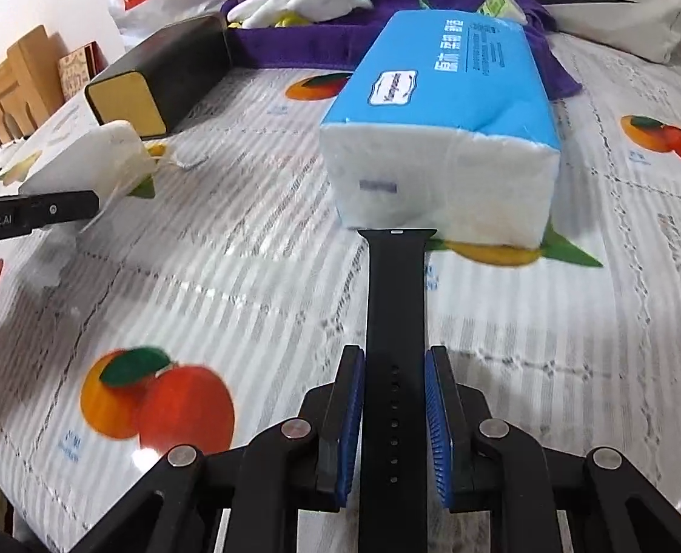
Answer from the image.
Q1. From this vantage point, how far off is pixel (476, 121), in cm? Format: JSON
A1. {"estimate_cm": 11.4}

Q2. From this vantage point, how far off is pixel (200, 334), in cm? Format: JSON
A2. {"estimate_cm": 14.7}

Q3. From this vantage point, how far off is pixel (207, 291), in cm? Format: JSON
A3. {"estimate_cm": 15.8}

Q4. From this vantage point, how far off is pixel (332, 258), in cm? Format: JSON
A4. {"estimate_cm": 15.8}

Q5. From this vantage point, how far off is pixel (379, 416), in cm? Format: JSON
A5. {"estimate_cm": 11.3}

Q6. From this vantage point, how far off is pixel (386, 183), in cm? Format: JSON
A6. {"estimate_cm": 14.5}

